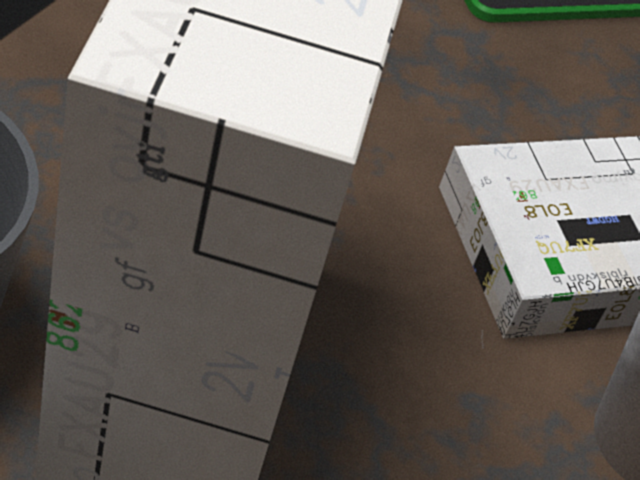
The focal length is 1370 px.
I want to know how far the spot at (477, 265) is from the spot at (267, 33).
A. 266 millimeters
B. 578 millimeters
A. 266 millimeters
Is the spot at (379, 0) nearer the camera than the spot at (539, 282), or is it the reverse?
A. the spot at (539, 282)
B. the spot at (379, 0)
B. the spot at (379, 0)
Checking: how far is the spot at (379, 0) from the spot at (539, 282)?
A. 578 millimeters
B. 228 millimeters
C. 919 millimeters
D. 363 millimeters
B. 228 millimeters
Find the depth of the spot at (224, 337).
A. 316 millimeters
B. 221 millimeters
A. 316 millimeters
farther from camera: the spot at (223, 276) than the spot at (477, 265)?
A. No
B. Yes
A. No
